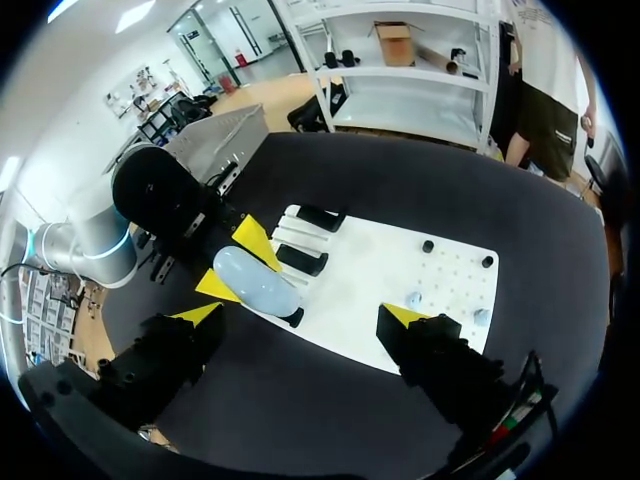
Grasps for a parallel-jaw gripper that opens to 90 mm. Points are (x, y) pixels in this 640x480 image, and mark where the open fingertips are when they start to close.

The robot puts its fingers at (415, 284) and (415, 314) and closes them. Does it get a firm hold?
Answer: Yes

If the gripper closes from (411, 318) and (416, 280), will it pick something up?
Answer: Yes

